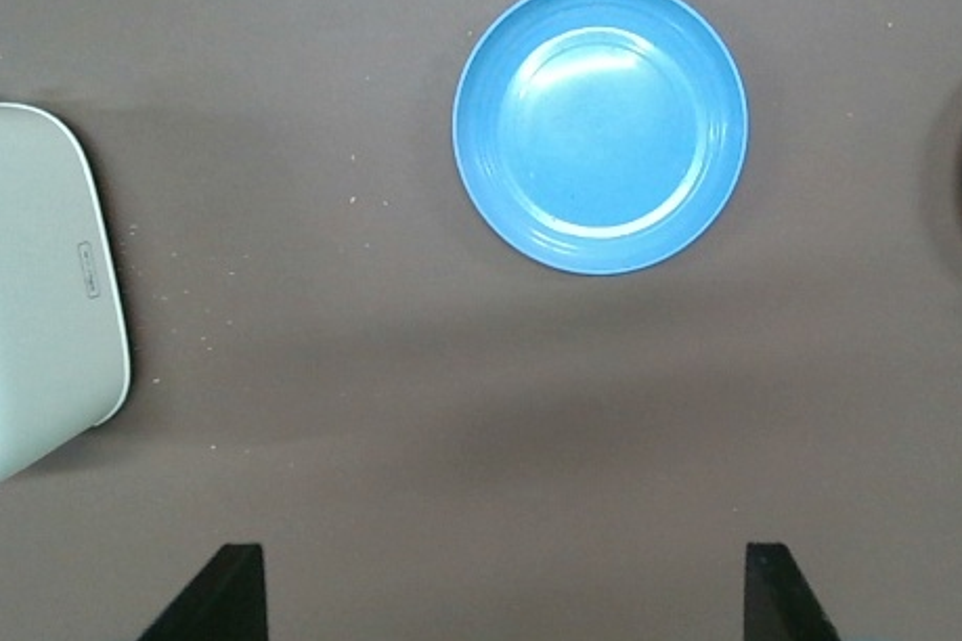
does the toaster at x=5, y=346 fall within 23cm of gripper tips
Nope.
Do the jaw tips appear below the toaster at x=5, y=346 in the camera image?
Yep.
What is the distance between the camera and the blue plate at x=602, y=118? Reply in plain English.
Looks like 56.3cm.
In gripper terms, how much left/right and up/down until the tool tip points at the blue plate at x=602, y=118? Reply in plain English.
Go 3.9cm right and 11.9cm up.
